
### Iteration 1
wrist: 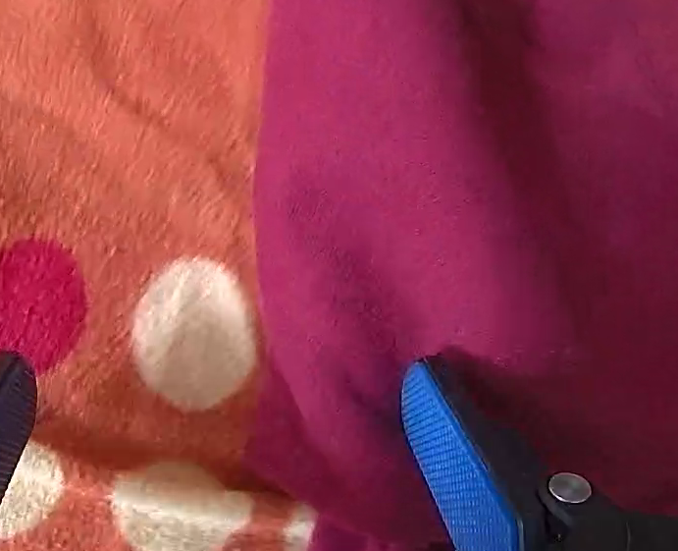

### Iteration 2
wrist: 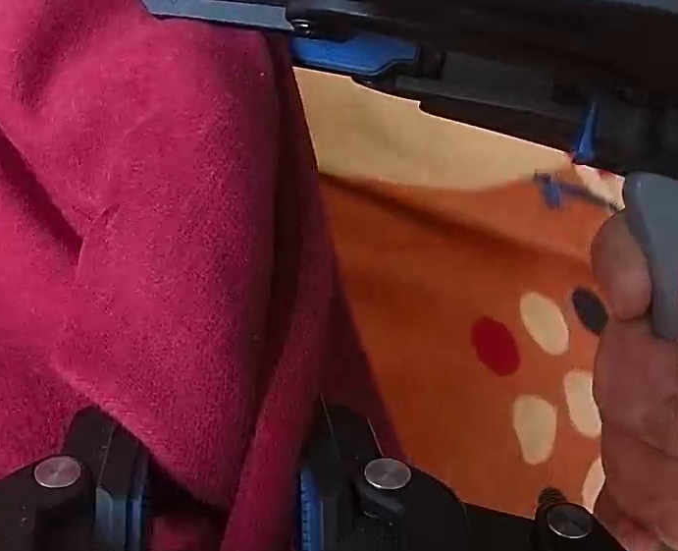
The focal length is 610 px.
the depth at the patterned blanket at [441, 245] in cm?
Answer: roughly 32.1 cm
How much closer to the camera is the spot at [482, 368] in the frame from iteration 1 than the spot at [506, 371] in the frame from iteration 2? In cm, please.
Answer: 17.9 cm
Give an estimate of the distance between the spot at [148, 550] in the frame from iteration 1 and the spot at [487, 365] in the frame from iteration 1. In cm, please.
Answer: roughly 8.3 cm
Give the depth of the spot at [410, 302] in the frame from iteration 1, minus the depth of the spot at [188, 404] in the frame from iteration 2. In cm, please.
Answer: 4.0 cm
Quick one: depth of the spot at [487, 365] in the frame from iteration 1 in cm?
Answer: roughly 12.6 cm
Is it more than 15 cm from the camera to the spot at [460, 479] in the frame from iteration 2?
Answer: yep
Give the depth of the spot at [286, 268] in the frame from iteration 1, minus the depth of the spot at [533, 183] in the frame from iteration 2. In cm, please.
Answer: -24.7 cm
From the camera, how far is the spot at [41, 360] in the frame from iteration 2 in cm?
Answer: roughly 11.7 cm
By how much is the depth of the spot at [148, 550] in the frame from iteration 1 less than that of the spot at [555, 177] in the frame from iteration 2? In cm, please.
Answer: 28.0 cm
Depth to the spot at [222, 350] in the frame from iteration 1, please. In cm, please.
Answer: roughly 14.3 cm
